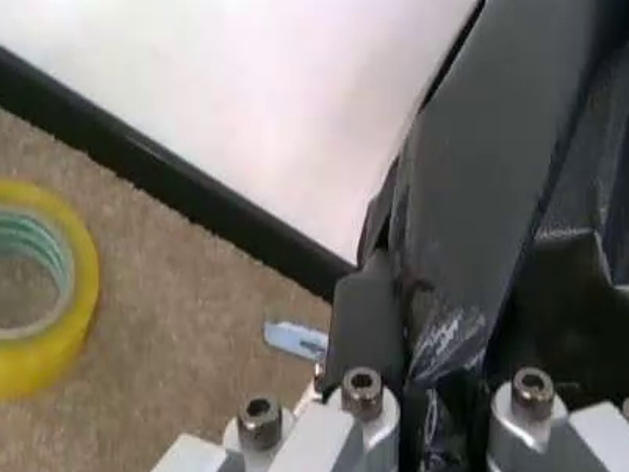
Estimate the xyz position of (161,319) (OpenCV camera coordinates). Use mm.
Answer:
(-137, 58, 477)

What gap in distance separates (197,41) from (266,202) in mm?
137

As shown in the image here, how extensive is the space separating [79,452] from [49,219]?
0.457ft

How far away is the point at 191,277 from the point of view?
50.9 centimetres

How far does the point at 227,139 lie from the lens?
1.555 ft

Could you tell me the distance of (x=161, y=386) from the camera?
1.477 feet

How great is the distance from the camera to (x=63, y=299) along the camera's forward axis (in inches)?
15.87

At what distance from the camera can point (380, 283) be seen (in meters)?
0.126

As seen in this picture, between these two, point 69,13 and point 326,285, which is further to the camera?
point 326,285

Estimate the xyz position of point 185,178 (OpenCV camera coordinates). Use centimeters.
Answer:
(-12.2, -4.0, 50.3)

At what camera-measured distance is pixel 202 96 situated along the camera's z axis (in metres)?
0.450

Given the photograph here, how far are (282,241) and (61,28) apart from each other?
234 millimetres

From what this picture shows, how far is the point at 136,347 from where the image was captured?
0.455 metres

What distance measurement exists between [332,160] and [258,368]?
0.555 feet

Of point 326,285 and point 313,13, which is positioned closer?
point 313,13

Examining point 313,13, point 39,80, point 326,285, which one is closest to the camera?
point 313,13

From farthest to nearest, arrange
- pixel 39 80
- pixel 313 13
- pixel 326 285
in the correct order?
pixel 326 285
pixel 39 80
pixel 313 13

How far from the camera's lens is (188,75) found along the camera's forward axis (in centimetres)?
44.1

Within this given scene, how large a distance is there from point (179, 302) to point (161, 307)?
0.017 meters

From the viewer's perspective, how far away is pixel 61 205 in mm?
436

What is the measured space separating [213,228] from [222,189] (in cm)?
4.2

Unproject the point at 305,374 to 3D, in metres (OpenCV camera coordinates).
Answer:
(-0.008, 0.107, 0.522)
